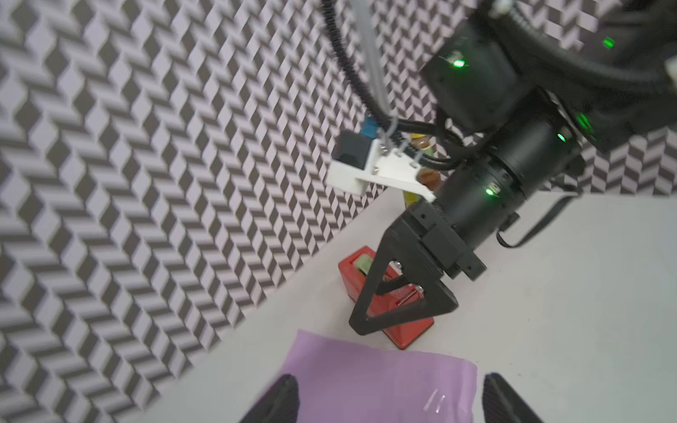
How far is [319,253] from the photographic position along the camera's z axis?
24.28 inches

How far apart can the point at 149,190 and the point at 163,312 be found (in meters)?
0.179

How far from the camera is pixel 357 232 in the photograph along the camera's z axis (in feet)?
2.132

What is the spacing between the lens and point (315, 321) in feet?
1.484

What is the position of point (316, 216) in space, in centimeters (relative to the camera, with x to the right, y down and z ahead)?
(-4.3, 1.3, 66.7)

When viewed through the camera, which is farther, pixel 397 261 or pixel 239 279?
pixel 239 279

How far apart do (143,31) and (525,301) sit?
2.051 ft

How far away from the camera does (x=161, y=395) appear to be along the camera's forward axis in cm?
44.9

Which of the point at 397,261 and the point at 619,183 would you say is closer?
the point at 397,261

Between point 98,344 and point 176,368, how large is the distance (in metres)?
0.107

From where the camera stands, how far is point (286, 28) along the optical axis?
0.583m

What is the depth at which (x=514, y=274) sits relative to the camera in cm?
38.3

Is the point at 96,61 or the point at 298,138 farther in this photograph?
the point at 298,138

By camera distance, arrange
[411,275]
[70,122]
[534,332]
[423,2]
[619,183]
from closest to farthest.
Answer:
1. [411,275]
2. [534,332]
3. [70,122]
4. [619,183]
5. [423,2]

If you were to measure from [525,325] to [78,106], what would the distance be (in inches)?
24.20

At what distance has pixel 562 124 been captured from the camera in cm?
16.8

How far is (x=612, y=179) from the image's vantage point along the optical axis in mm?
487

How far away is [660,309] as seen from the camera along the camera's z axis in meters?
0.265

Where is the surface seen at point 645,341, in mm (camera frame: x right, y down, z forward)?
(327, 129, 248)

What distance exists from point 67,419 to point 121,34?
480 mm

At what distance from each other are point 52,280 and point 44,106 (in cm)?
19.8

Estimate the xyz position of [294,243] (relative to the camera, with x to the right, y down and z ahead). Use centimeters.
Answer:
(-8.8, 6.9, 63.3)

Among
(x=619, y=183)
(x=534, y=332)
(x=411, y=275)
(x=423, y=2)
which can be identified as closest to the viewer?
(x=411, y=275)
